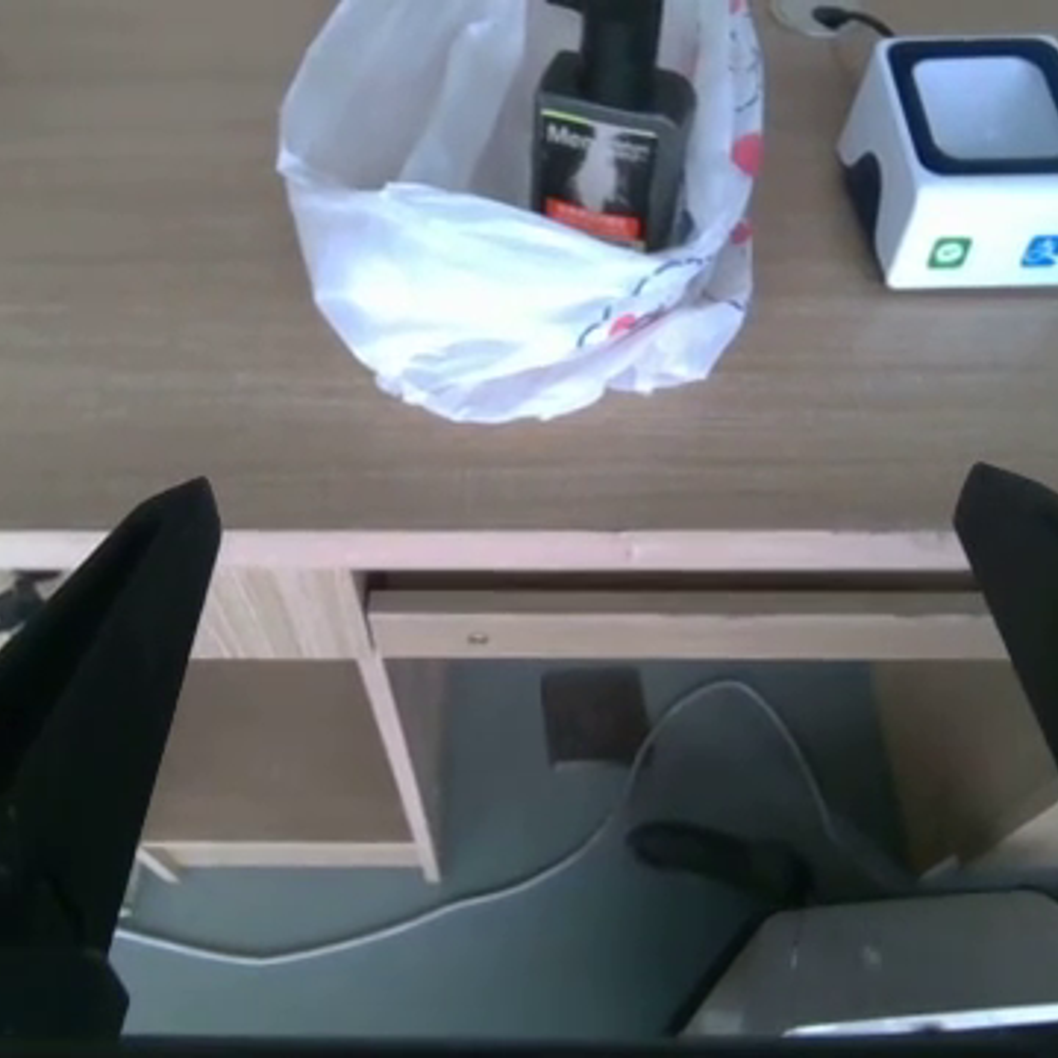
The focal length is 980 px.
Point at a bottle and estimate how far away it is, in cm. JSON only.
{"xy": [615, 113], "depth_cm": 39.1}
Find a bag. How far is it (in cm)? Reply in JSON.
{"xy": [504, 318], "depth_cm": 39.0}
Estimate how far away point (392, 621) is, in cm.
49.8
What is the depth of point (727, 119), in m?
0.421
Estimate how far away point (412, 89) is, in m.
0.515
